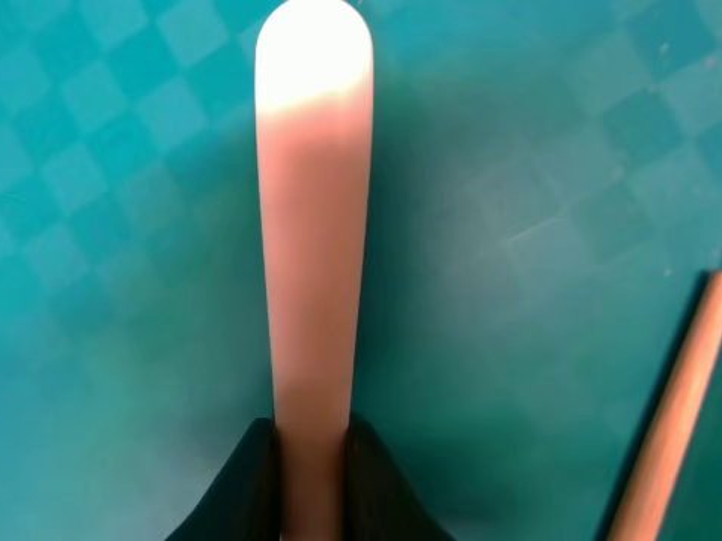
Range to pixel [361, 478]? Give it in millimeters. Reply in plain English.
Close to 69 mm.
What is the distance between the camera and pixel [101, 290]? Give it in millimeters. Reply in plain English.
It's roughly 96 mm from the lens.
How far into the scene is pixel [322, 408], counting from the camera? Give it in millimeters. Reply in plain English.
Estimated at 80 mm.
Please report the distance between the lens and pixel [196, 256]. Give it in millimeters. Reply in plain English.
I'd say 96 mm.
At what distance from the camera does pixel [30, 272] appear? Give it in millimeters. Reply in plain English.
It's about 97 mm away.
